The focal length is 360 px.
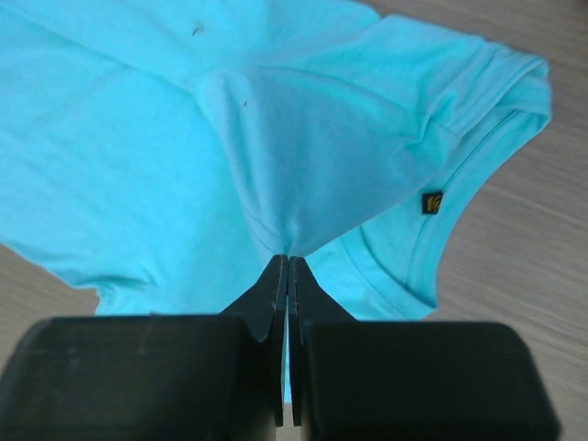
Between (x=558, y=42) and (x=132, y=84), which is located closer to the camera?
(x=558, y=42)

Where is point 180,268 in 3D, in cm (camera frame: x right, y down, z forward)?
(-10.3, 4.3, 32.1)

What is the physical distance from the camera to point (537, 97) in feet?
0.793

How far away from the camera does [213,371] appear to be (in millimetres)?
33

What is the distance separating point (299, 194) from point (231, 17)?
0.147 meters

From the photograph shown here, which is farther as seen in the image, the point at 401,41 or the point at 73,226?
the point at 73,226

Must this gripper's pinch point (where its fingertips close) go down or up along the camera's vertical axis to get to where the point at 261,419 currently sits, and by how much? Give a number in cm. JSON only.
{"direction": "down", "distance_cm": 1.9}

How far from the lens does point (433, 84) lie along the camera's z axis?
0.253 m

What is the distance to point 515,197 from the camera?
267 mm

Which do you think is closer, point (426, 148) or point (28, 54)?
point (426, 148)

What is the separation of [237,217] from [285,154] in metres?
0.077

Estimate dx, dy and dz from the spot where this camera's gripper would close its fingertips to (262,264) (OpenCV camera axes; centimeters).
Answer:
(-2.5, 1.9, 15.0)

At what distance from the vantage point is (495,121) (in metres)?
0.256

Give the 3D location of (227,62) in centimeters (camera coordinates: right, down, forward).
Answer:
(-5.2, -12.1, 27.6)

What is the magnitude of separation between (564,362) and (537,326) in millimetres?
36

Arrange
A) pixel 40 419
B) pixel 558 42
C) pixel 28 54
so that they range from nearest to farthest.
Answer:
pixel 40 419 < pixel 558 42 < pixel 28 54

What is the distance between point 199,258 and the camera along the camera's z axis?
0.317 metres

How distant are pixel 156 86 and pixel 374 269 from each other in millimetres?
234

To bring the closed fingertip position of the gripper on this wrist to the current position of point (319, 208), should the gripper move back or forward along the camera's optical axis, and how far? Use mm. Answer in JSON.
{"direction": "forward", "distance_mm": 106}

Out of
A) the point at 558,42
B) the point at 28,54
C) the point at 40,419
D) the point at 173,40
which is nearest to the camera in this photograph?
the point at 40,419

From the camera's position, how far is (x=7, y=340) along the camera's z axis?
366 millimetres

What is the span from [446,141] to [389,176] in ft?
0.149

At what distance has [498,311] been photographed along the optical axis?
11.07 inches

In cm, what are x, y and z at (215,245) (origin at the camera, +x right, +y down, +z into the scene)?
(-6.9, 2.2, 31.3)

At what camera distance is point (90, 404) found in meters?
0.030

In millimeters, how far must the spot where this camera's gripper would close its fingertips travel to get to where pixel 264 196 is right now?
110

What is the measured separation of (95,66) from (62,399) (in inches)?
13.58
